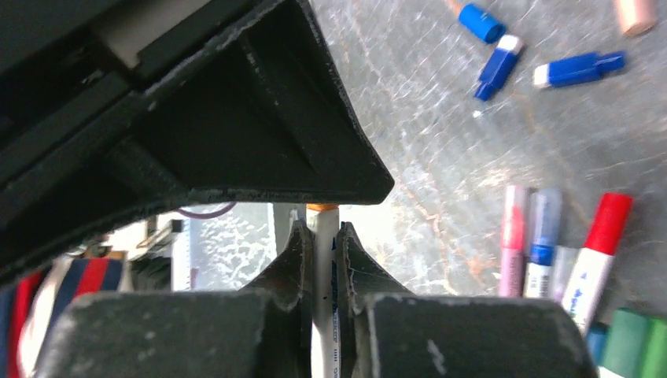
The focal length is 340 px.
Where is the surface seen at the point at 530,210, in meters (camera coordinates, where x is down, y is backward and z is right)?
(0.012, -0.202, 0.119)

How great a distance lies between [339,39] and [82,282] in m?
0.962

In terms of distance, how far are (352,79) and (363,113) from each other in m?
0.042

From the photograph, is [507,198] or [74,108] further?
[507,198]

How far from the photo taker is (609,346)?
6.40 inches

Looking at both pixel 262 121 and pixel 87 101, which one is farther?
pixel 262 121

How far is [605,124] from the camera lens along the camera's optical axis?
0.592 feet

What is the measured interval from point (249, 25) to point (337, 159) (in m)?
0.050

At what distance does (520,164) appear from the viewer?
0.212 meters

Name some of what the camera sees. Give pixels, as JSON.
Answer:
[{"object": "thin white pen barrel", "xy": [322, 268]}]

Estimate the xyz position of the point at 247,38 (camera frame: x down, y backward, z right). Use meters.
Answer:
(-0.037, -0.084, -0.021)

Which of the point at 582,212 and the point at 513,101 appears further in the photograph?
the point at 513,101

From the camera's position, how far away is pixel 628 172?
17.1cm

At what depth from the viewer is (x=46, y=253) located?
0.063 m

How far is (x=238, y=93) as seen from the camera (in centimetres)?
9.1

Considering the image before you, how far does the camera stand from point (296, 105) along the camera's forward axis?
10.2cm

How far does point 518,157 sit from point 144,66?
0.699 feet

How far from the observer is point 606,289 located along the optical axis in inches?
6.87
